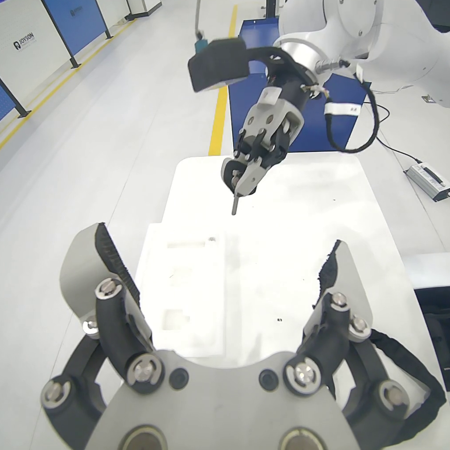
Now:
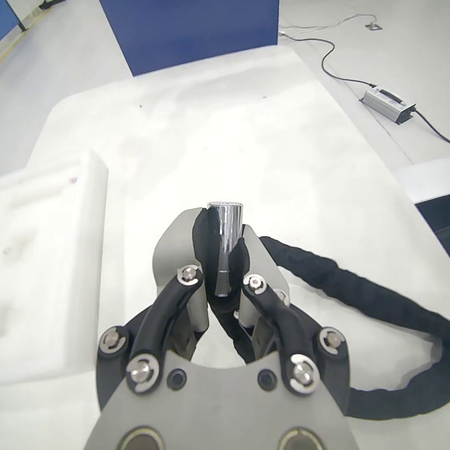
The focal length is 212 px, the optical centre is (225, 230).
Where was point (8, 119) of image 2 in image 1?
[92, 122]
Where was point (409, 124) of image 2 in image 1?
[445, 203]
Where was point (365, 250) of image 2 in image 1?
[383, 325]
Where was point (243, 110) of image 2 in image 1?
[318, 207]
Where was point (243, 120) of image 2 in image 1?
[318, 216]
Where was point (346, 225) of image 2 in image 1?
[374, 307]
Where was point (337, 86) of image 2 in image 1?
[386, 155]
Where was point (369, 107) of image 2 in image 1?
[411, 180]
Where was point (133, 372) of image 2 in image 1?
on the gripper
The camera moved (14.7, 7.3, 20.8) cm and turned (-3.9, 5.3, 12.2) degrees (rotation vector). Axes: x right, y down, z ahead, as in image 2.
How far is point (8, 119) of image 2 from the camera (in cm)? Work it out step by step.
Match in image 1: (92, 122)
Lens distortion: too large to triangulate
Estimated depth ≈ 175.1 cm
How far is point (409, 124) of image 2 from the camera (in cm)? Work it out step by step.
Match in image 1: (445, 203)
Lens distortion: too large to triangulate
Estimated depth ≈ 113.1 cm
